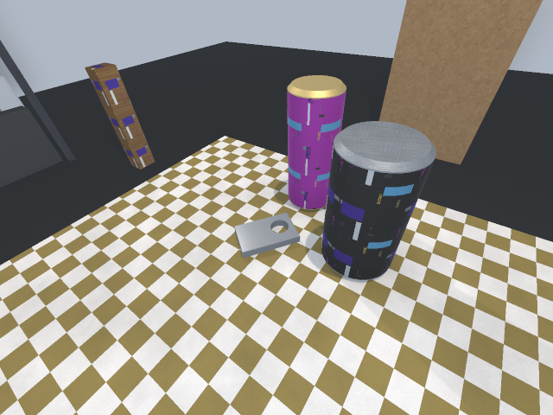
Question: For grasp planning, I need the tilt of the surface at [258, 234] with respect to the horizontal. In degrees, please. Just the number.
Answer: 0

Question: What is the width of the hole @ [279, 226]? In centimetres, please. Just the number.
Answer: 1.9

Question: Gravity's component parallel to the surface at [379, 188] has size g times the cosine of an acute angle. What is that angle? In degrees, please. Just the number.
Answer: 0

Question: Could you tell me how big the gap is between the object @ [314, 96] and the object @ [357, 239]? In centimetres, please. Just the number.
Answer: 3.4

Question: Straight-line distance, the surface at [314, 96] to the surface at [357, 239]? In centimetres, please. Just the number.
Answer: 12.2

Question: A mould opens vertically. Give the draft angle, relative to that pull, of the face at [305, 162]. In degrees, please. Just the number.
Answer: 0

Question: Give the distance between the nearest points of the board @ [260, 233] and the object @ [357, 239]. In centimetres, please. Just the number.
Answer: 2.2

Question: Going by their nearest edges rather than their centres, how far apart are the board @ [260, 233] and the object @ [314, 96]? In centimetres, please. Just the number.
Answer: 1.8

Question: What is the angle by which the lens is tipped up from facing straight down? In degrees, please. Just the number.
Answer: 48

